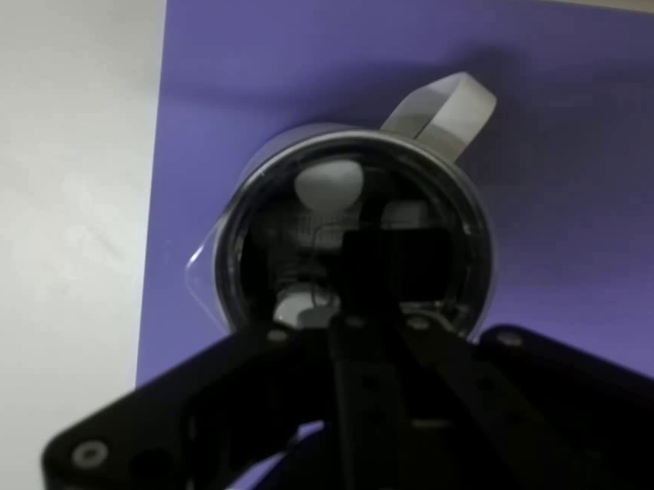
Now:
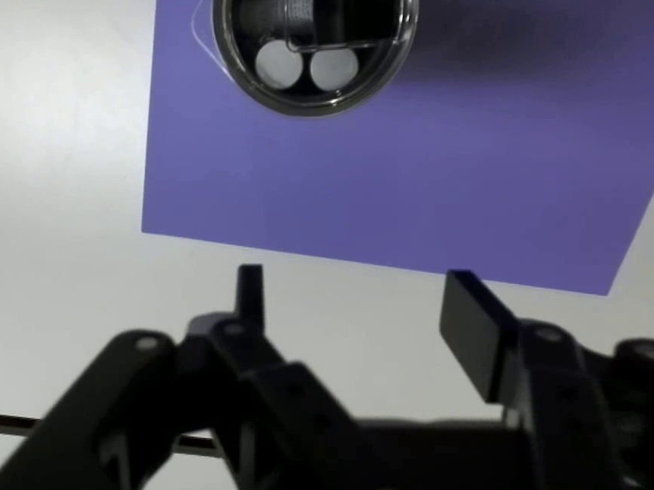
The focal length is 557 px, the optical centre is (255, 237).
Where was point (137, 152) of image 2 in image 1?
[125, 377]
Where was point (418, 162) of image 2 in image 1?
hidden
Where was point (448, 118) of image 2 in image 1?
hidden
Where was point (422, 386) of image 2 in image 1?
out of view
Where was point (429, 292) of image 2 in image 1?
out of view
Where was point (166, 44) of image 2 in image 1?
[159, 253]
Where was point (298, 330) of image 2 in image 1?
out of view
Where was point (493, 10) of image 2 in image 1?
[554, 203]
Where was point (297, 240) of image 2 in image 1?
hidden
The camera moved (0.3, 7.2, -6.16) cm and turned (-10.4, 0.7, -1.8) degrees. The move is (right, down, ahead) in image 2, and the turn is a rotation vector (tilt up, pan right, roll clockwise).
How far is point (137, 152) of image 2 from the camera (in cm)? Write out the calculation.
Same point in image 1: (125, 377)
Lens distortion: small
Without the rotation = (125, 377) rotated by (10.4, -0.7, 1.8) degrees = (119, 269)
Parallax in y = 269 - 152 = 117 px
Pixels from centre = 269 - 237 = 32 px
Depth = (focal length * move down - pixels from centre * move ahead) / parallax = (557 * 7.2 - 32 * (-6.16)) / 117 = (4010.4 - (-197.12)) / 117 = 4207.52 / 117 = 36.0 cm
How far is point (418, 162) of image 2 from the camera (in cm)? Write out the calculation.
Same point in image 1: hidden, so can't triangulate
Estimated depth ≈ 36.0 cm
